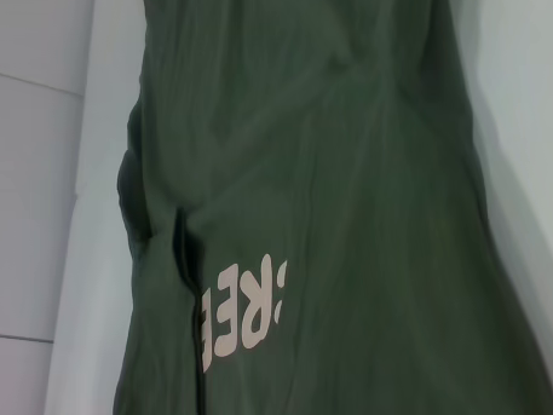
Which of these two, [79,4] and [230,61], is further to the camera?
[79,4]

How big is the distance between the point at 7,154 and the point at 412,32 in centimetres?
91.0

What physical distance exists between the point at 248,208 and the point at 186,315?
10.7cm

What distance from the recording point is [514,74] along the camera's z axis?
283 mm

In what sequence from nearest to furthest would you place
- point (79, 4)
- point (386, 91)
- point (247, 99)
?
point (386, 91)
point (247, 99)
point (79, 4)

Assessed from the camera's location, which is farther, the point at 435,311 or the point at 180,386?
the point at 180,386

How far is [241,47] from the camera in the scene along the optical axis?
0.527 metres

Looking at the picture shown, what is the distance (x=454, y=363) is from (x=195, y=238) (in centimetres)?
28.7

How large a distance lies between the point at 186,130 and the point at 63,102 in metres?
0.649

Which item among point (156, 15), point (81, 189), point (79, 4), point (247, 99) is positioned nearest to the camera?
point (247, 99)

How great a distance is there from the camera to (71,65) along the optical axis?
1.225 meters

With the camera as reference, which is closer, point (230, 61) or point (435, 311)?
point (435, 311)

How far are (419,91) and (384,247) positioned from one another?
0.233 ft

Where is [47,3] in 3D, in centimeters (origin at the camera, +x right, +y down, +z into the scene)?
(-38.3, -34.3, 124.4)

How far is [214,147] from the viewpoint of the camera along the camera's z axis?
534 millimetres

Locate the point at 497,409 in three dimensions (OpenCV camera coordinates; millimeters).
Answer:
(77, 71, 257)

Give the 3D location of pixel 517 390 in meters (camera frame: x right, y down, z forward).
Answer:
(0.083, 0.063, 0.255)

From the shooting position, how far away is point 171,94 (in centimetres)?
68.4

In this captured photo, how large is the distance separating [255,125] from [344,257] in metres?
0.154

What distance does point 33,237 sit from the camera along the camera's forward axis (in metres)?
1.087

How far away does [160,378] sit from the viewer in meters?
0.538

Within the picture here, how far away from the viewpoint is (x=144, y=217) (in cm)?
67.0

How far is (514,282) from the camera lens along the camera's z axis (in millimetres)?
274
